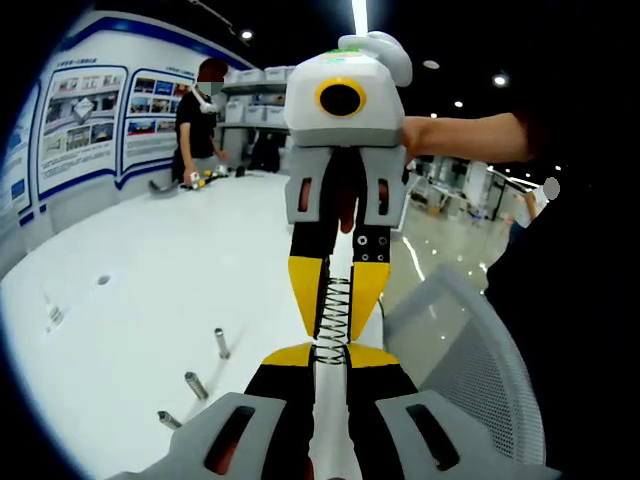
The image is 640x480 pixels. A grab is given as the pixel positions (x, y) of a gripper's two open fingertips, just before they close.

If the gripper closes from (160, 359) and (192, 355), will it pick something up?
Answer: No

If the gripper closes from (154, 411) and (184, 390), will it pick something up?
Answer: No

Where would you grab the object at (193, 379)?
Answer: [[176, 389], [218, 382]]

